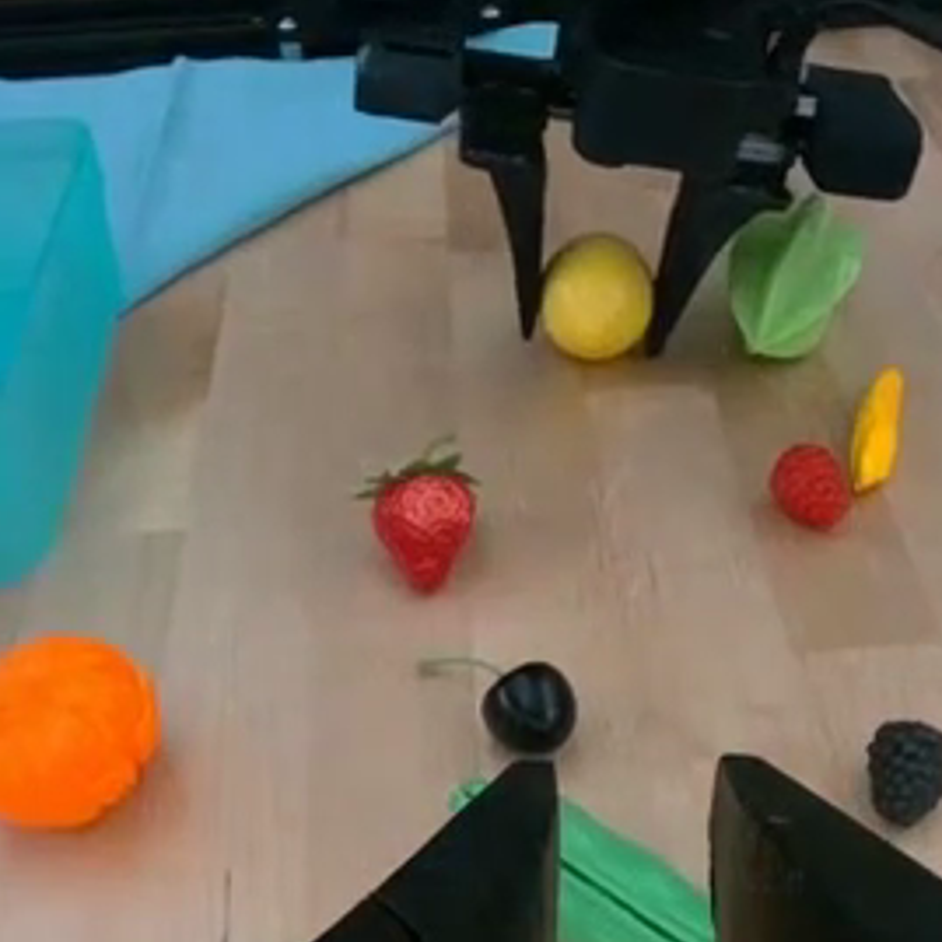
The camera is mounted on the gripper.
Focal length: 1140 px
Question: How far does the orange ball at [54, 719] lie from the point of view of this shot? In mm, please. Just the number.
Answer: 277

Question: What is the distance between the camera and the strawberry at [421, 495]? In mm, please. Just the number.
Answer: 342

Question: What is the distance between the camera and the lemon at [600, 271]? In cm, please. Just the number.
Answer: 40.2

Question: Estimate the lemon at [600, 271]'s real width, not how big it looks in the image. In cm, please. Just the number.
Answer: 3.8

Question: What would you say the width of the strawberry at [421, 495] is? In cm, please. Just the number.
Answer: 3.2

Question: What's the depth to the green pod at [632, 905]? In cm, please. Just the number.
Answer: 25.2

